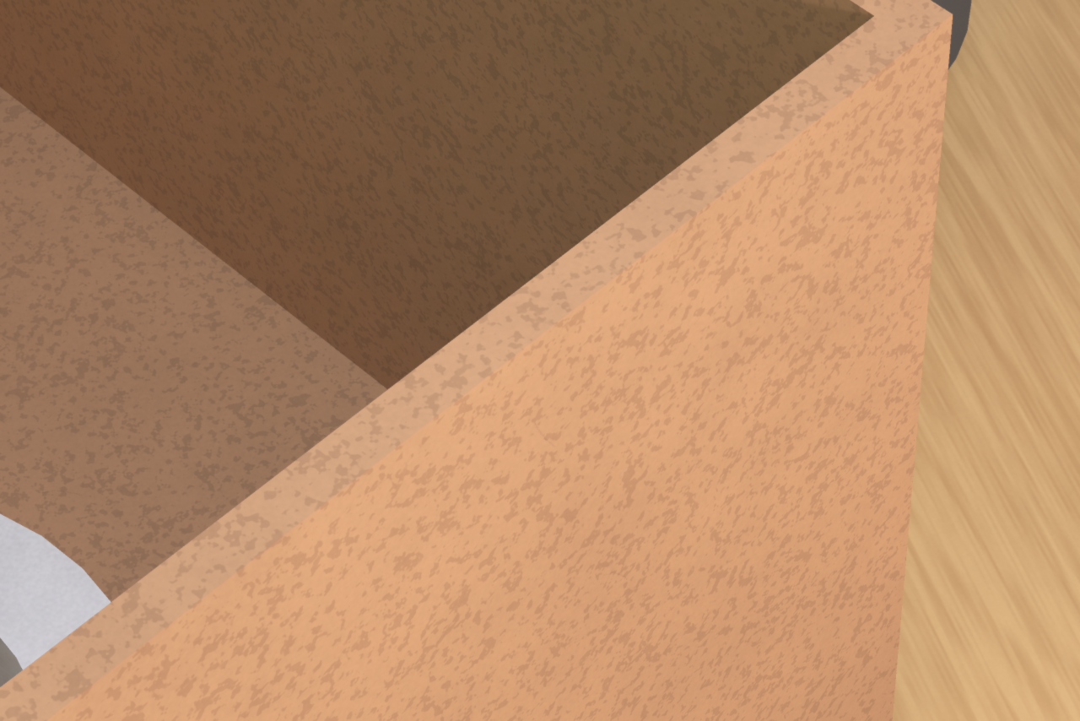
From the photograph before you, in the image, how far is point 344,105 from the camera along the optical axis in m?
0.577

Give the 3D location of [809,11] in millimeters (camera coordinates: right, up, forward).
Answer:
(36, 46, 461)

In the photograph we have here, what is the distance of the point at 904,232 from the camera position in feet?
1.562

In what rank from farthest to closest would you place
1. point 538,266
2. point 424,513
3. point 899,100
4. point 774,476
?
point 538,266
point 774,476
point 899,100
point 424,513

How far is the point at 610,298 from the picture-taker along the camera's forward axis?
42.5cm

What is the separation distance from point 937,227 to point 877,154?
0.200m

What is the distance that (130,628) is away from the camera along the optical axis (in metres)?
0.392

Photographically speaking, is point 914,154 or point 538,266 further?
point 538,266

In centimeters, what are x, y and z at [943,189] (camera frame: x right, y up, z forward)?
(7.7, 3.3, 66.1)

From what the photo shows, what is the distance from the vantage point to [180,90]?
62.1 centimetres

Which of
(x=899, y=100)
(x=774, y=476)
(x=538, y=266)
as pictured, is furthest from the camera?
(x=538, y=266)

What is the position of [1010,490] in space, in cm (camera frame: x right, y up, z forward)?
(8.3, -2.3, 61.4)

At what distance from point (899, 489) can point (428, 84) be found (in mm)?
100

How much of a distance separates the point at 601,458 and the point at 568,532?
0.45 inches

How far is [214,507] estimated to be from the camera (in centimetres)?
61.3

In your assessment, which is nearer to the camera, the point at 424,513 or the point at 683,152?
the point at 424,513

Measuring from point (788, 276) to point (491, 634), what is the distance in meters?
0.061

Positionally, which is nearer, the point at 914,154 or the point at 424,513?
the point at 424,513

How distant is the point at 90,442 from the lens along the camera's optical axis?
2.046 ft

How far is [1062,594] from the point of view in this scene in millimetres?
600

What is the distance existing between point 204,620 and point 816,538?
13.9 centimetres

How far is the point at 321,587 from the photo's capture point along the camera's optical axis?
0.412m

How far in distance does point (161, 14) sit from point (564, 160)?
4.24 inches
